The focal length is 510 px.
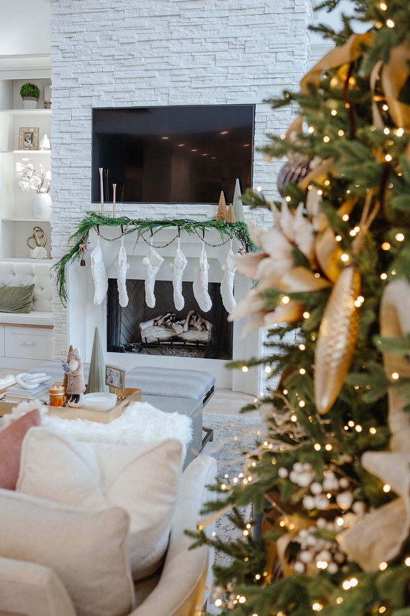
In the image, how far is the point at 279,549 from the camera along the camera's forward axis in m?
0.71

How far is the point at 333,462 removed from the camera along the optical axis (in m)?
0.73

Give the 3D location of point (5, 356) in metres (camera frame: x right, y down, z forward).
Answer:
(-1.75, 0.42, 4.53)

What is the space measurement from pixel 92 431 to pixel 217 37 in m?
3.26

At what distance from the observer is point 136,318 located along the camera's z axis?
4422 millimetres

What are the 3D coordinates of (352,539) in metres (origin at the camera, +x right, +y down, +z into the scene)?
(0.16, 0.26, 0.57)

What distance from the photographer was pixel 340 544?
0.60 meters

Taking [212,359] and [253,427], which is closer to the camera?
[253,427]

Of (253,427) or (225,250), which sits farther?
(225,250)

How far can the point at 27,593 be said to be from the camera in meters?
0.74

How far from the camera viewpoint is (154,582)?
3.31 ft

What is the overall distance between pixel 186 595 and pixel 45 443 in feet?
1.22

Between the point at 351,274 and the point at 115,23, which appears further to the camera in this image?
the point at 115,23

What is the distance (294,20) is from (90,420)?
3217 mm

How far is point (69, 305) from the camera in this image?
422 centimetres

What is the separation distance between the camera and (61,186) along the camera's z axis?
426 cm

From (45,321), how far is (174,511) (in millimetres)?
3732

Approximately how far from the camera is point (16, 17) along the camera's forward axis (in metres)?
4.66

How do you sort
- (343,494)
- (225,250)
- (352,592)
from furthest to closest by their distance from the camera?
1. (225,250)
2. (343,494)
3. (352,592)

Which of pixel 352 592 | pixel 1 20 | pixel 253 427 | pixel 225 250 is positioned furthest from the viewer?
pixel 1 20

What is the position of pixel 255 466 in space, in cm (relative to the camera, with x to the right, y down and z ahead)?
(8, 24, 78)

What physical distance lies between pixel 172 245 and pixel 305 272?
11.2ft

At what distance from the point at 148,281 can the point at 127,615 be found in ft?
10.5
